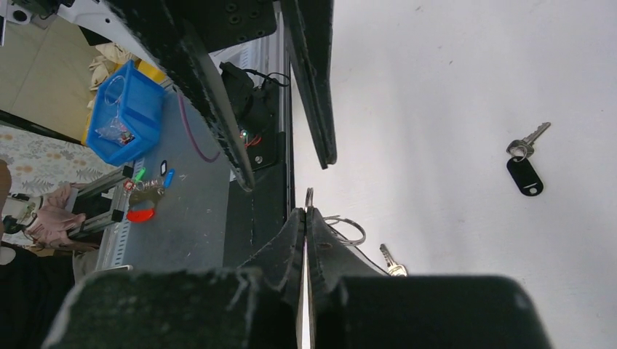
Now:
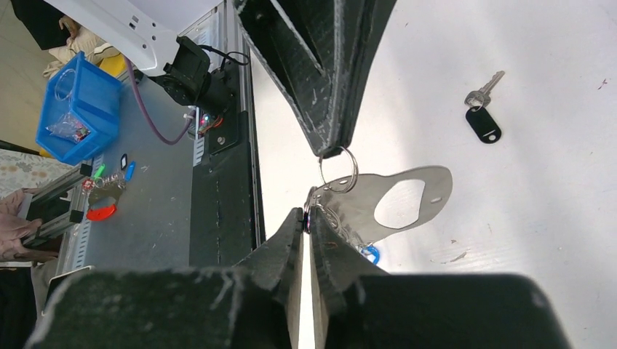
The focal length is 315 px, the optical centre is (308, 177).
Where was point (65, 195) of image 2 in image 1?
[106, 191]
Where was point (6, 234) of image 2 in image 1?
[55, 226]
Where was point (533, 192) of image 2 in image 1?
[573, 252]
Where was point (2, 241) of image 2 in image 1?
[50, 232]
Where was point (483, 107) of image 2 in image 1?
[526, 158]
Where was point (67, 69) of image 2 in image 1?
[117, 75]
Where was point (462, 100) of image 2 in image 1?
[504, 148]
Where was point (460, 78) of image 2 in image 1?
[504, 125]
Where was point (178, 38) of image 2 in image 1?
[222, 64]
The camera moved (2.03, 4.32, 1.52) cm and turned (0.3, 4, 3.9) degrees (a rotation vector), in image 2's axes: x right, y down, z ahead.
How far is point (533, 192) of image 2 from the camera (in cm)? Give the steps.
Match in image 1: (573, 252)
Lens distortion: small
Corrected for the turn = (573, 252) rotated by (-0.3, -4, -3.9) degrees = (542, 233)
Disparity in y = 233 - 192 = 41 px
Pixels from centre = 233 - 177 = 56 px
Depth = (focal length * move down - pixels from centre * move ahead) / disparity = (315 * 4.32 - 56 * 1.52) / 41 = (1360.8 - 85.12) / 41 = 1275.68 / 41 = 31.1 cm
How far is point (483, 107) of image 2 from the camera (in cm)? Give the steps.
Match in image 1: (526, 158)
Lens distortion: small
Corrected for the turn = (526, 158) rotated by (-0.3, -4, -3.9) degrees = (493, 147)
Disparity in y = 147 - 107 = 40 px
Pixels from centre = 147 - 177 = -30 px
Depth = (focal length * move down - pixels from centre * move ahead) / disparity = (315 * 4.32 - (-30) * 1.52) / 40 = (1360.8 - (-45.6)) / 40 = 1406.4 / 40 = 35.2 cm
